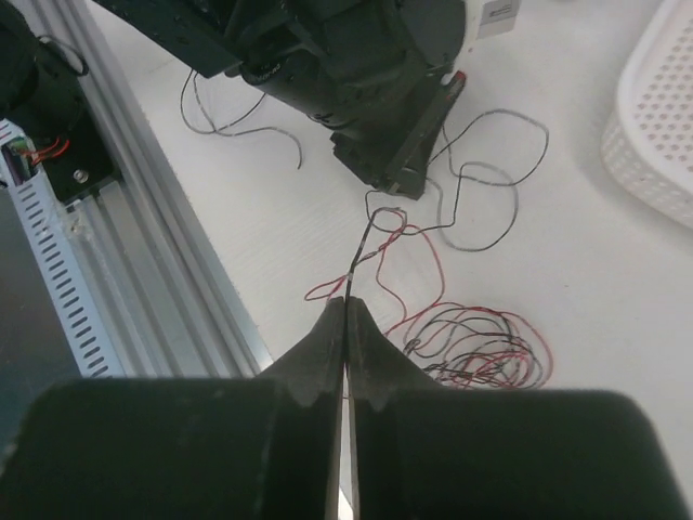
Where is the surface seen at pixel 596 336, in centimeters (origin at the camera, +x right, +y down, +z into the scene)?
(21.0, 6.7, 36.9)

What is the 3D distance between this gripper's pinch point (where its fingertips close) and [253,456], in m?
0.116

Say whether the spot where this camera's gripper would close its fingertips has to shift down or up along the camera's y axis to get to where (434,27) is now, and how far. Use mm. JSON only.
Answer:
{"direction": "up", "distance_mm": 121}

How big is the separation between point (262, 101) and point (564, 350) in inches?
15.00

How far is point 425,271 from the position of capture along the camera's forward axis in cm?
39.3

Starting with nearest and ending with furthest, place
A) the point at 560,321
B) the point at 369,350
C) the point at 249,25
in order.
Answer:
1. the point at 369,350
2. the point at 249,25
3. the point at 560,321

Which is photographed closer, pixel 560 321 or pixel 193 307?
pixel 560 321

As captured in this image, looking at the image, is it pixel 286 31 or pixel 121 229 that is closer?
pixel 286 31

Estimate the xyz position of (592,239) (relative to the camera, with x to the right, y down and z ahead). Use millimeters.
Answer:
(221, -18, 394)

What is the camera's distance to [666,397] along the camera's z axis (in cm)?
35.2

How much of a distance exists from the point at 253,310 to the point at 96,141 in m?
0.253

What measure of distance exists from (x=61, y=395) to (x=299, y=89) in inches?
8.98

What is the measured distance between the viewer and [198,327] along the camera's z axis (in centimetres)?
40.1

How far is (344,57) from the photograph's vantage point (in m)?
0.207

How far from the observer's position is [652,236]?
1.286ft

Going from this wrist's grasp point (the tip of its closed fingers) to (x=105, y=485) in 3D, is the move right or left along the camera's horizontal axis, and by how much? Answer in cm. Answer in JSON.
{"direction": "left", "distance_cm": 1.7}

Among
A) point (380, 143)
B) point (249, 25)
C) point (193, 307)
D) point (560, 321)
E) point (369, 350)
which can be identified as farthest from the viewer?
point (193, 307)

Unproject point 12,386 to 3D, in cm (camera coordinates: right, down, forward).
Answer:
(-33.1, 12.4, 40.3)

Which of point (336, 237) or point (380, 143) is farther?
point (336, 237)

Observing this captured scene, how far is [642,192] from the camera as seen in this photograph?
14.70 inches

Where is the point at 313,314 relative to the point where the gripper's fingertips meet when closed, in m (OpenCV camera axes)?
(-0.036, 0.033, 0.244)

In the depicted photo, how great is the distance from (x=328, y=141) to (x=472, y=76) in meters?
0.163

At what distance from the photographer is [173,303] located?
1.340 ft

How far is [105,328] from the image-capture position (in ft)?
1.337

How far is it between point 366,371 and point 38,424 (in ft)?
0.201

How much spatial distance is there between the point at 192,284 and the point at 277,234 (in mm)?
97

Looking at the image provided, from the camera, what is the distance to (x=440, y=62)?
0.202 meters
